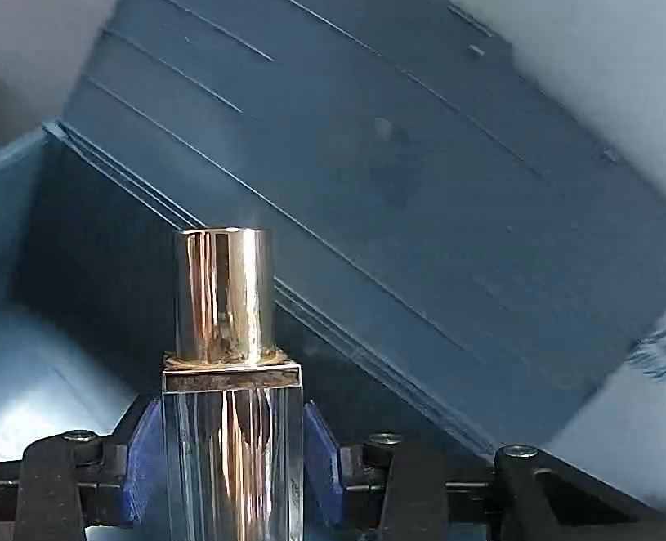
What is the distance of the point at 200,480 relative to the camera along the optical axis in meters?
0.129

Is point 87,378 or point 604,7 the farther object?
point 87,378

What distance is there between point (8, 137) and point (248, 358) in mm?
219

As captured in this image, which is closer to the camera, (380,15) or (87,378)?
(380,15)

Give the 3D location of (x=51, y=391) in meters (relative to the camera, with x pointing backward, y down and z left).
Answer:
(-0.230, 0.051, 0.115)

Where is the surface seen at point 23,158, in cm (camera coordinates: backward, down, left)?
(-18.8, -3.9, 10.5)

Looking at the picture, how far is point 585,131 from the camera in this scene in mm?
164

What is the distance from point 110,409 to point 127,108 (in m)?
0.126

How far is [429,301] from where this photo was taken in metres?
0.188

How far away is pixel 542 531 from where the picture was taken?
0.229ft

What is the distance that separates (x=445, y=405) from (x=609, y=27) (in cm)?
12.8

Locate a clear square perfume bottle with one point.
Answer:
[231,459]

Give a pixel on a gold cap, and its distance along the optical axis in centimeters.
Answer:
(225, 296), 14.0 centimeters

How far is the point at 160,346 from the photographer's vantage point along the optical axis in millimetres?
231

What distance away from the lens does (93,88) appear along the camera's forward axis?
0.188 metres

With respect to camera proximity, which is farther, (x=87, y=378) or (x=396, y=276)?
(x=87, y=378)

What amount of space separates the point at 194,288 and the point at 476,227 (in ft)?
0.282

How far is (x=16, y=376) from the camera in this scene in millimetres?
225

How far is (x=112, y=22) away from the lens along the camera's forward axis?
0.589 ft
